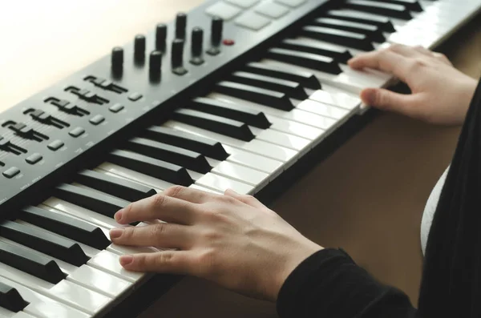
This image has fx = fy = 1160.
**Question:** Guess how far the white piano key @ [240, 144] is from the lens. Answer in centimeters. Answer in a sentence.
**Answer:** Seen from the camera, the white piano key @ [240, 144] lies at a depth of 100.6 centimetres.

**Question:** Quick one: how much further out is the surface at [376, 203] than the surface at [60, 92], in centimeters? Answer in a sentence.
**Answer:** The camera's distance to the surface at [376, 203] is greater than its distance to the surface at [60, 92] by 21.2 centimetres.

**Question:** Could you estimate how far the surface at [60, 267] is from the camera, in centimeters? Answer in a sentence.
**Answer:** The distance between the camera and the surface at [60, 267] comes out to 85.1 centimetres.

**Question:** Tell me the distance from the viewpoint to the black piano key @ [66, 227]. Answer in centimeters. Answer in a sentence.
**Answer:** The z-distance from the camera to the black piano key @ [66, 227] is 88.0 centimetres.

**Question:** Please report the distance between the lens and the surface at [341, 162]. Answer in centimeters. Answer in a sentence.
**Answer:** The depth of the surface at [341, 162] is 120.4 centimetres.

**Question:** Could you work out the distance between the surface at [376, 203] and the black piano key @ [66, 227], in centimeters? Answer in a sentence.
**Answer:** The straight-line distance between the surface at [376, 203] and the black piano key @ [66, 227] is 44.0 centimetres.

